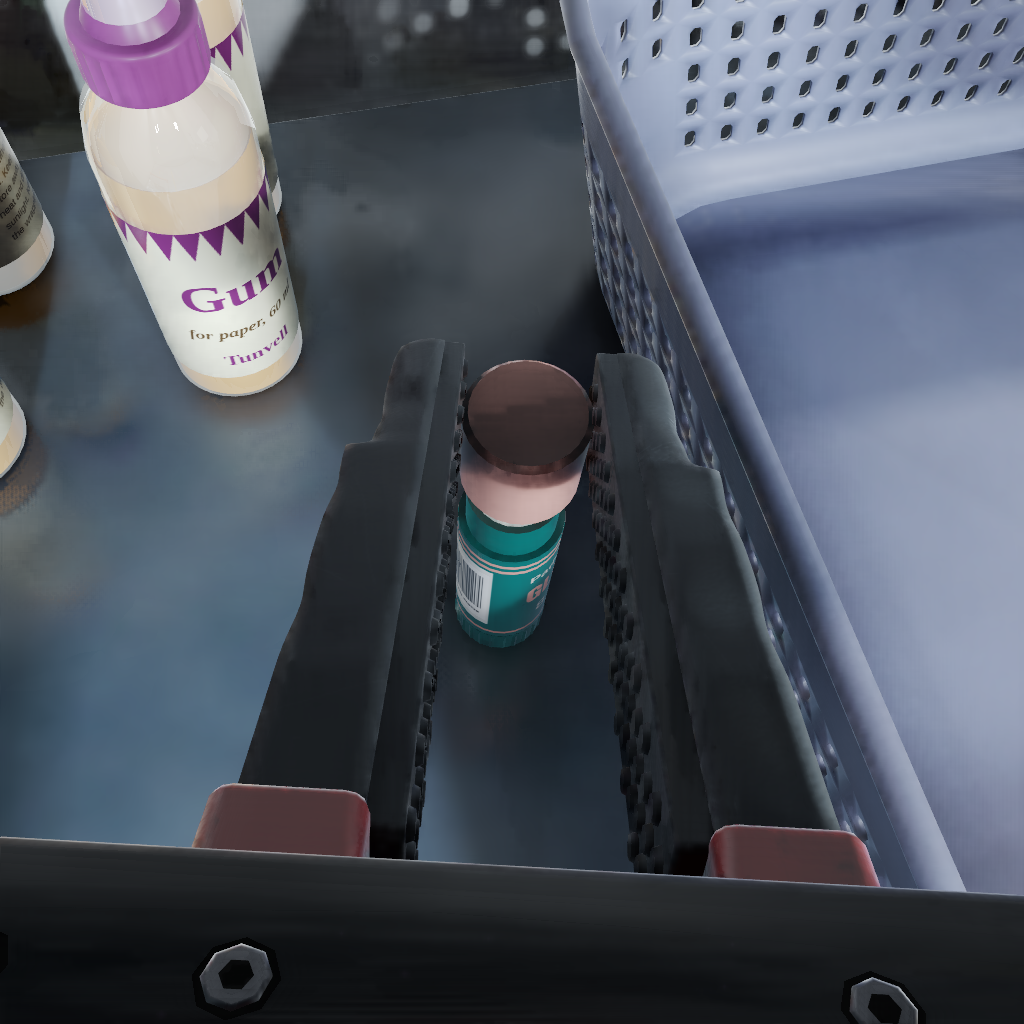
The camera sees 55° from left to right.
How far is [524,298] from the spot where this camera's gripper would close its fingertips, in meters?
0.114

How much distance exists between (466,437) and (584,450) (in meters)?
0.019

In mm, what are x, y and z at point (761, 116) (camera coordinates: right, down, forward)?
(71, -113, 281)

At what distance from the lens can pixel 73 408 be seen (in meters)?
0.251

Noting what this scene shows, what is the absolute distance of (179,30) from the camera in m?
0.169

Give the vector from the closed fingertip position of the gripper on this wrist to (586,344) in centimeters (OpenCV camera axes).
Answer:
(1.8, -2.6, 10.2)

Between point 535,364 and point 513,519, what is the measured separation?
2.7 centimetres

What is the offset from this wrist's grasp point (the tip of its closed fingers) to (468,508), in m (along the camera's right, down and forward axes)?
(-0.010, 0.020, 0.012)

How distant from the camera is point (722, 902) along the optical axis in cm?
6.2

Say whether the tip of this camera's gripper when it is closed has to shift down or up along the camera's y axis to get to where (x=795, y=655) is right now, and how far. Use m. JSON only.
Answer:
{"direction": "down", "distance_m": 0.045}

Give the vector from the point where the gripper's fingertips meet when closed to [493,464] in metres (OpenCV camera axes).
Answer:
(-0.005, 0.013, -0.015)

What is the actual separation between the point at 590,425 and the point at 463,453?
0.021m

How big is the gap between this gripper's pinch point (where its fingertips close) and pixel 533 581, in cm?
4.4

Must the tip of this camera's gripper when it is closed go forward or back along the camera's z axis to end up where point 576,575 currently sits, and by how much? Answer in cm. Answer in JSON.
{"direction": "forward", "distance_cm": 7.3}

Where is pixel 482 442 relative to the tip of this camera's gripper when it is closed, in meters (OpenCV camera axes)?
(-0.007, 0.010, -0.015)

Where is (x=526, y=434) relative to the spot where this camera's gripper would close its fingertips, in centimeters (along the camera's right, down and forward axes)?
(0.0, 0.8, -1.4)

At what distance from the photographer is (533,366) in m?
0.159

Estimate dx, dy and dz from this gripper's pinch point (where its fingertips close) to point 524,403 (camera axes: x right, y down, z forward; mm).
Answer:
(-1, 3, -11)

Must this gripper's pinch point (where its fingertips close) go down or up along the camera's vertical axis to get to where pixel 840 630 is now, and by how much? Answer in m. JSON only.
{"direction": "down", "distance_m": 0.038}

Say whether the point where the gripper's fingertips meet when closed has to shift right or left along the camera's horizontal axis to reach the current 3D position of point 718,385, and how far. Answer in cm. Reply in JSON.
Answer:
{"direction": "right", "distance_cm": 3.2}
